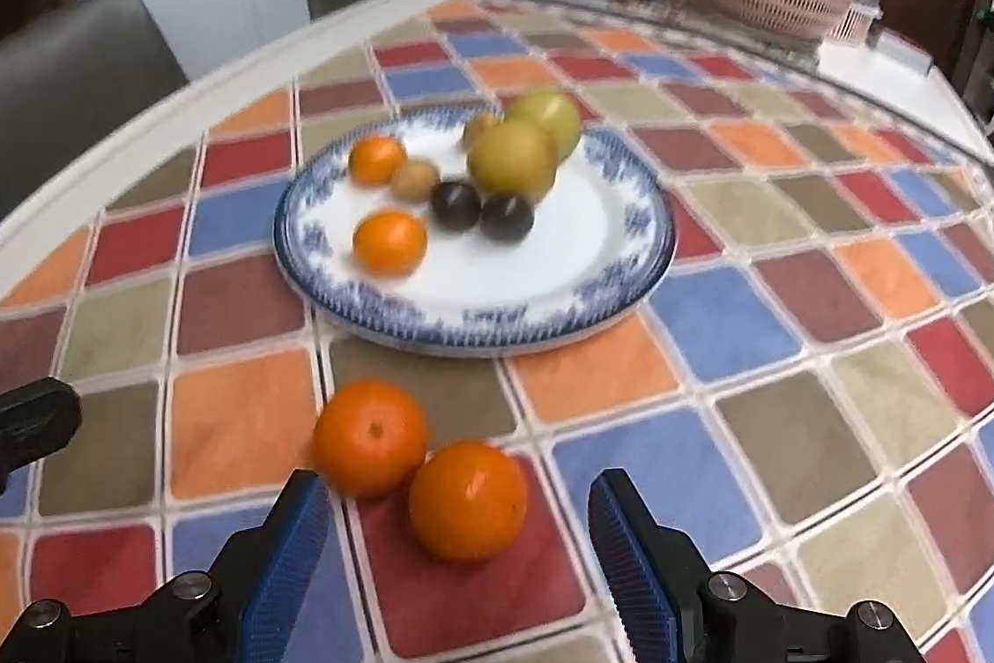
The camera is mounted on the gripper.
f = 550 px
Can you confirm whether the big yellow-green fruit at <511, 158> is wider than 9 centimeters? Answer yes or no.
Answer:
No.
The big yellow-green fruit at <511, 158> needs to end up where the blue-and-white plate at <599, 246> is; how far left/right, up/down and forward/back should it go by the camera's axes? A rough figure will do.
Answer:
5 centimeters right, 5 centimeters down, 0 centimeters forward.
